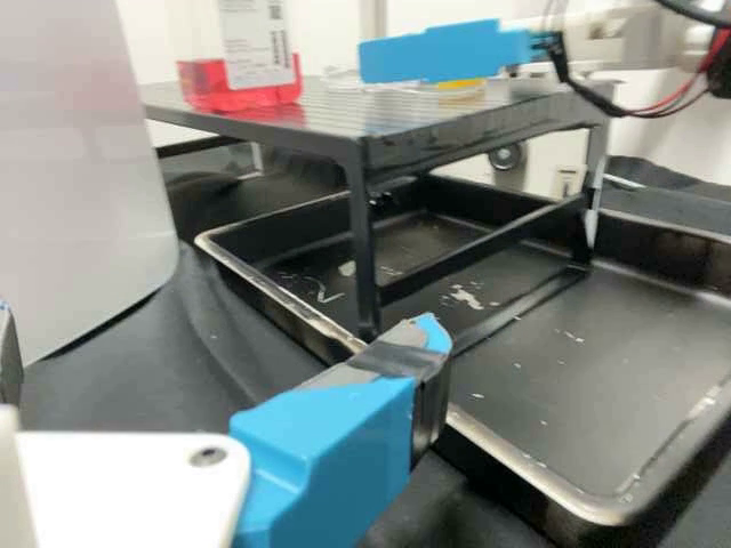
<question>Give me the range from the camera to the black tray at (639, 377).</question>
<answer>12.3 inches.</answer>
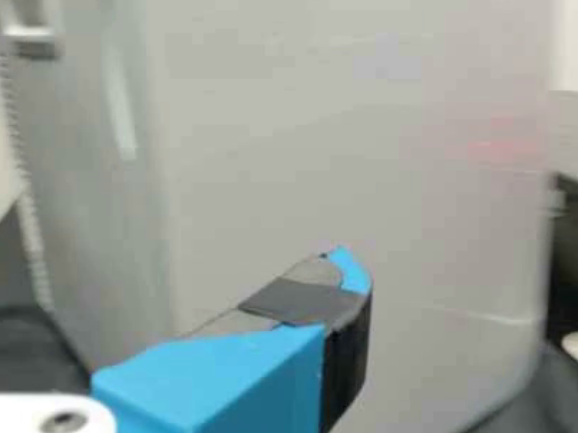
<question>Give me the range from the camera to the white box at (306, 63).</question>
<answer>11.4 inches.</answer>
